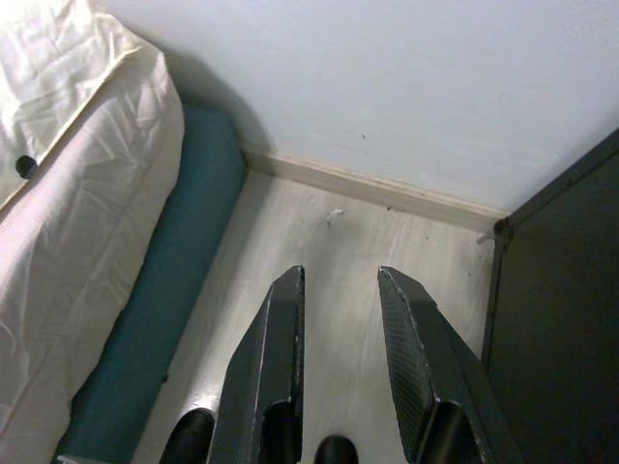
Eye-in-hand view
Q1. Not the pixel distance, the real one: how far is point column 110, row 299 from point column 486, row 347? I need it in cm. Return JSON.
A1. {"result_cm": 53.8}

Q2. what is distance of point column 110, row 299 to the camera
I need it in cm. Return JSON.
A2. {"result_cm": 46.8}

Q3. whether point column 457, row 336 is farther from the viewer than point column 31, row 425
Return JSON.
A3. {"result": false}

